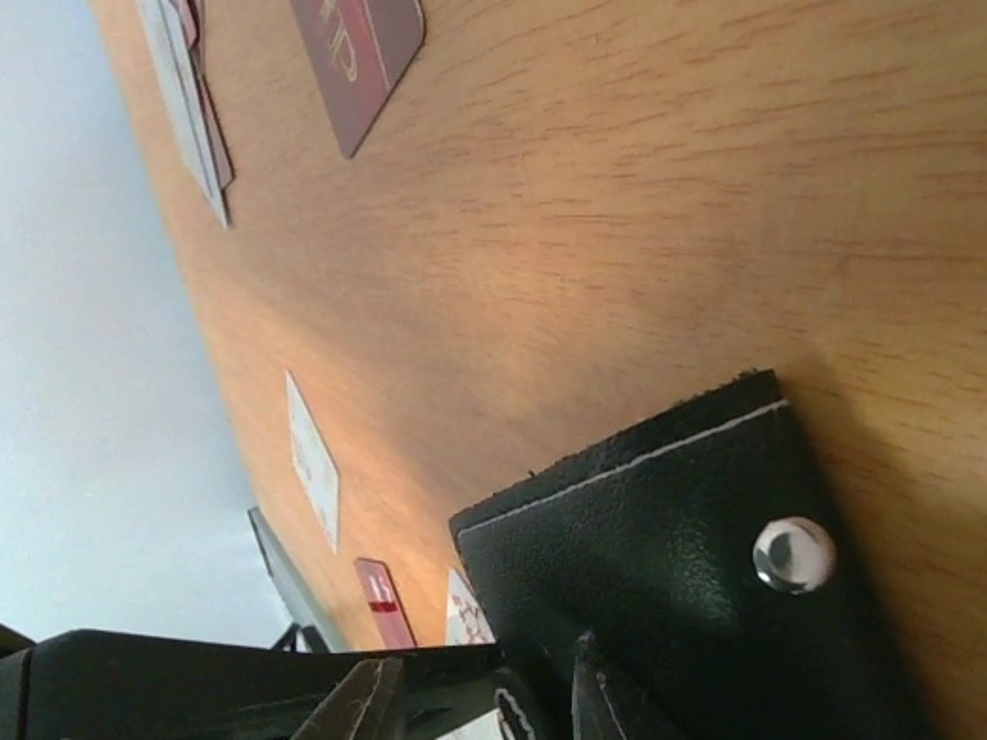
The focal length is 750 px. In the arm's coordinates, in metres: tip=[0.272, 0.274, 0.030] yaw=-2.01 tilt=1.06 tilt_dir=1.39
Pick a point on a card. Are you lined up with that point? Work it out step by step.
Card: at (365, 34)
Spot straight below the gripper: (577, 655)
Gap right in the picture ≈ -0.088 m
Gap up in the picture ≈ 0.061 m
Picture right, in the arm's axes = (cos(yaw), sin(yaw)) = (cos(-2.01), sin(-2.01)) = (-0.425, -0.905)
Picture up, in the arm's axes = (-sin(yaw), cos(yaw)) = (0.905, -0.425)
Move = gap right × picture right + gap up × picture up = -0.088 × (-0.425, -0.905) + 0.061 × (0.905, -0.425) = (0.093, 0.054) m
New position = tip + move = (0.272, 0.274) + (0.093, 0.054) = (0.365, 0.328) m
Length of the move = √(0.093² + 0.054²) = 0.108 m
Lined up (within 0.02 m)? 0.108 ≥ 0.02, so no
